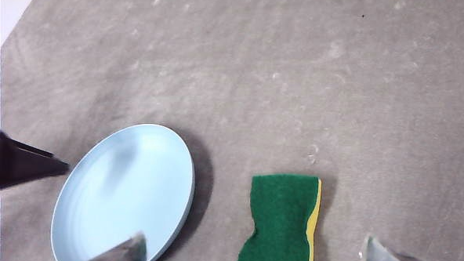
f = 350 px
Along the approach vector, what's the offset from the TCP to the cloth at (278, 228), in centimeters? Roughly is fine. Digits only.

16

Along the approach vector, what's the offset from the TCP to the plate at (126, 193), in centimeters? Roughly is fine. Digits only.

29

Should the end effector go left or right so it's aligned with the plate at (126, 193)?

left

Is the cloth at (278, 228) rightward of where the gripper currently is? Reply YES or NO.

YES

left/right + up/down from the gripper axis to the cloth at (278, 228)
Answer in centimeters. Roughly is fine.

2 to the right, 8 down

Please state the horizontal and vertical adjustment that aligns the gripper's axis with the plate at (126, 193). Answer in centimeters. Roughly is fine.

16 to the left, 11 down

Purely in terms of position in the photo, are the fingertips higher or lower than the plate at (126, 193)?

lower

